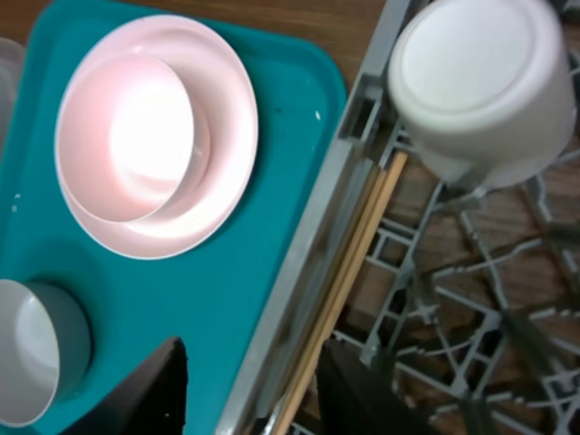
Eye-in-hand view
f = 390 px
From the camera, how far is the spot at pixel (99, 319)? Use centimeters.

It's about 32.6 centimeters away.

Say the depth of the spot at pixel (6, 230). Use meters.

Roughly 0.358 meters from the viewpoint.

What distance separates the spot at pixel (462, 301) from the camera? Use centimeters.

Depth: 24.6 centimeters.

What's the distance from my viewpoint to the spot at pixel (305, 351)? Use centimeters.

24.9 centimeters.

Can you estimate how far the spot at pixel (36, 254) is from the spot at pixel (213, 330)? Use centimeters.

~19.5 centimeters

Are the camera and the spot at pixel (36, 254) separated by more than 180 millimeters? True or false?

True

